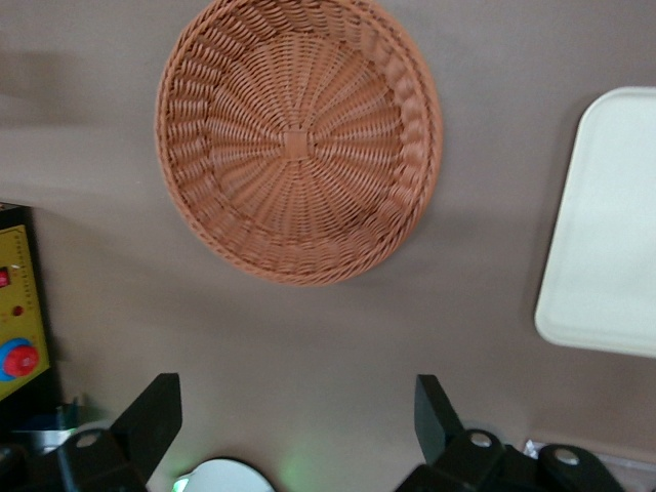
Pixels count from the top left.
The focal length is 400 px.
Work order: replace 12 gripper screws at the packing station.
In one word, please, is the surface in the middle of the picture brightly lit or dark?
Bright
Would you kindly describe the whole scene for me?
A round, reddish-brown woven basket and a white rectangular tray rest on a plain grey surface. At the left edge is a yellow and black panel with a red button, and black gripper parts reach in from the bottom. A rounded white object is partly visible between them.
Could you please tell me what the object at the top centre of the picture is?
A round woven basket
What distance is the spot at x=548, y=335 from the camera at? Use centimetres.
44.6cm
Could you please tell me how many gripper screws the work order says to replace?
12 screws
